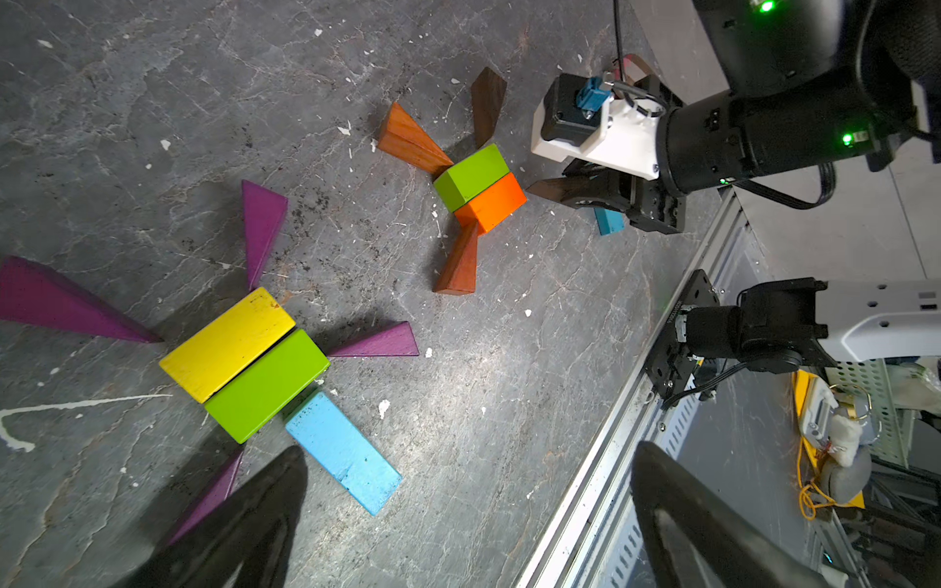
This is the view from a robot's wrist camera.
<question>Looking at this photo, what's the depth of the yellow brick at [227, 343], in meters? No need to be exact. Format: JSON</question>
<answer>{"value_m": 0.18}</answer>
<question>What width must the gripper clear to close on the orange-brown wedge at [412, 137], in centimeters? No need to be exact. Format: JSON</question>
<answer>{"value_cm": 3}</answer>
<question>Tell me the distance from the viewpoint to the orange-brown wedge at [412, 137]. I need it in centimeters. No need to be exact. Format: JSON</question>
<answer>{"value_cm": 26}</answer>
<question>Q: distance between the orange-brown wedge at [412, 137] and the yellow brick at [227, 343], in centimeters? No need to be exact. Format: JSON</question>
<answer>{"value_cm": 18}</answer>
